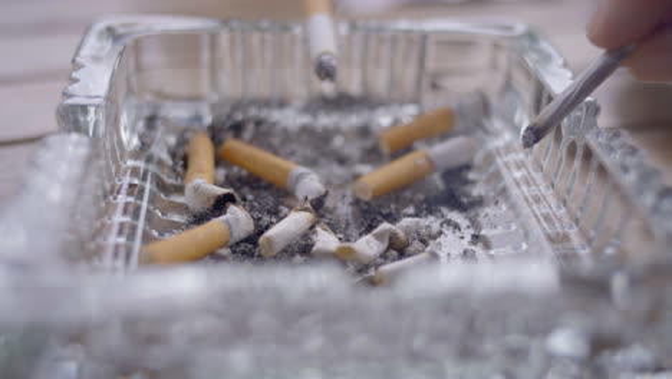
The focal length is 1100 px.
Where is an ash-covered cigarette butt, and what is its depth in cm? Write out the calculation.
Pixel: (415, 167)
Edges: (355, 191), (474, 144)
Apparent size = √((474 - 355)² + (191 - 144)²) = 128 px
Real size ≈ 3.8 cm
Depth = focal length × real size / apparent size = 1100 × 3.8 / 128 = 32.7 cm
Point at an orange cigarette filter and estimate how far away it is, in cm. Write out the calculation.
Pixel: (187, 244)
Edges: (141, 259), (229, 233)
Apparent size = √((229 - 141)² + (259 - 233)²) = 92 px
Real size ≈ 2.4 cm
Depth = focal length × real size / apparent size = 1100 × 2.4 / 92 = 28.7 cm
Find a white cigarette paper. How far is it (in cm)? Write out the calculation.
Pixel: (374, 244)
Edges: (338, 256), (404, 234)
Apparent size = √((404 - 338)² + (256 - 234)²) = 70 px
Real size ≈ 1.8 cm
Depth = focal length × real size / apparent size = 1100 × 1.8 / 70 = 28.3 cm
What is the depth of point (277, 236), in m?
0.289
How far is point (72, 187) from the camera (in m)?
0.262
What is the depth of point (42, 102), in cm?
39.2
